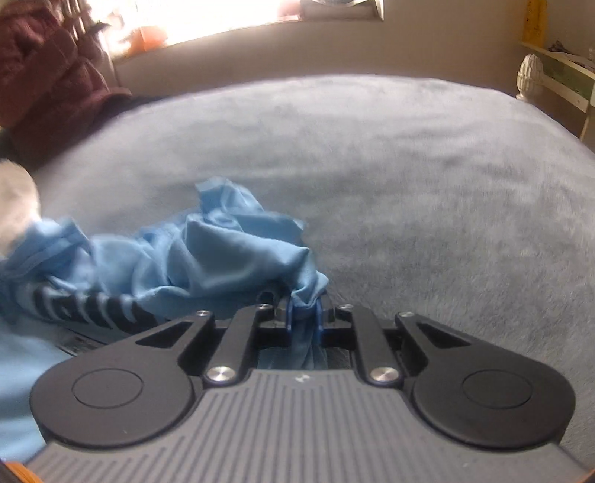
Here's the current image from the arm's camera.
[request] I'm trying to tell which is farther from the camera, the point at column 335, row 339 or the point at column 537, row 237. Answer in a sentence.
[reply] Measured from the camera, the farther of the point at column 335, row 339 and the point at column 537, row 237 is the point at column 537, row 237.
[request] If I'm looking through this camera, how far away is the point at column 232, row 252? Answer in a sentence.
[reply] The range from the camera to the point at column 232, row 252 is 135 millimeters.
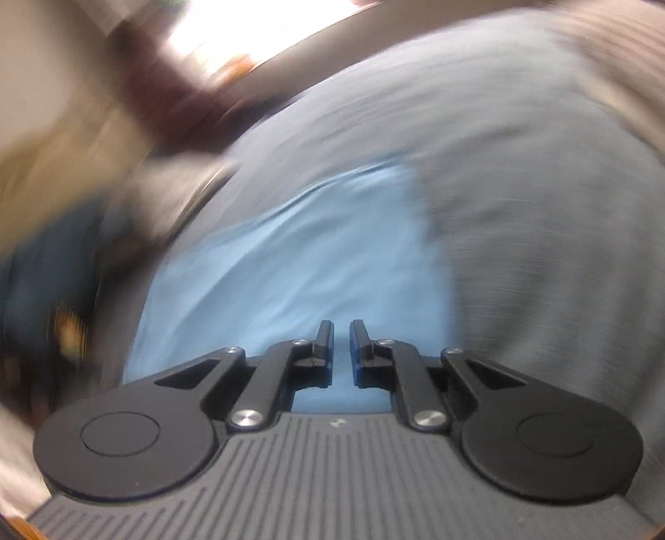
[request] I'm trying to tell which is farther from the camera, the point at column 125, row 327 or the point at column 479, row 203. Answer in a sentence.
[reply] Measured from the camera, the farther of the point at column 125, row 327 and the point at column 479, row 203 is the point at column 125, row 327.
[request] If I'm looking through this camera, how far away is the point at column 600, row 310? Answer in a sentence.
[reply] The range from the camera to the point at column 600, row 310 is 121 millimeters.
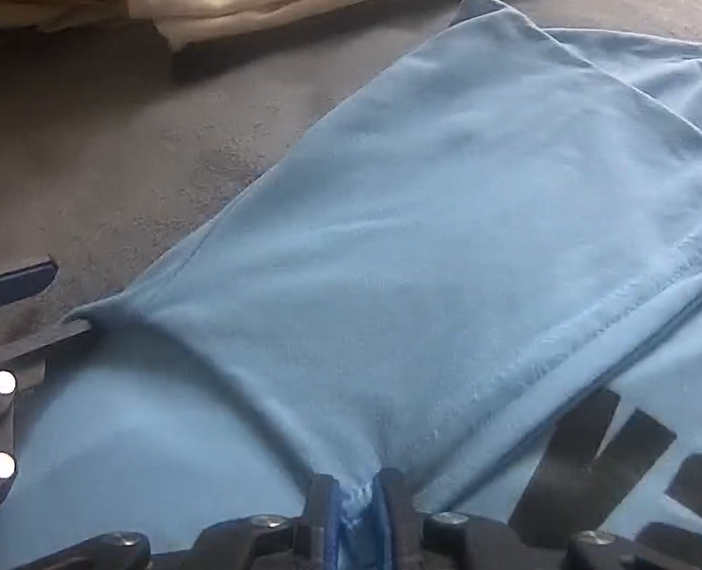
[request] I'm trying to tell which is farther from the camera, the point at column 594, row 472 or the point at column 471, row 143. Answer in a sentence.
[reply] Measured from the camera, the farther of the point at column 594, row 472 and the point at column 471, row 143 is the point at column 471, row 143.
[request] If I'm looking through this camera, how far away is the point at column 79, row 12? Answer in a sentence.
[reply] The range from the camera to the point at column 79, row 12 is 375 millimeters.
